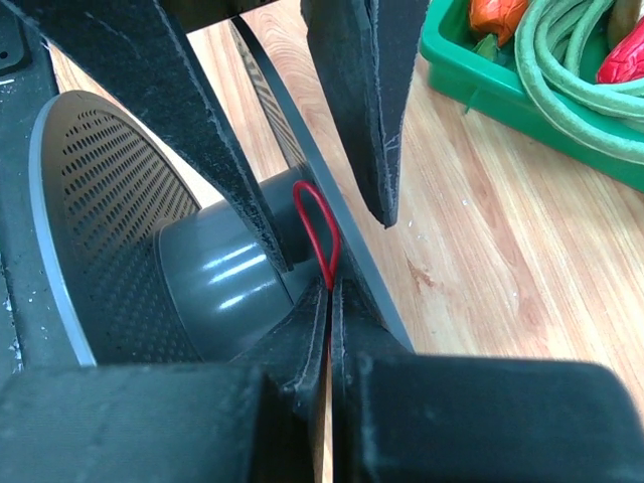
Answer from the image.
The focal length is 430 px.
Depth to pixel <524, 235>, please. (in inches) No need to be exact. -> 11 inches
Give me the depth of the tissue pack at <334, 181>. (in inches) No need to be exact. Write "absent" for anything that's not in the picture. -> absent
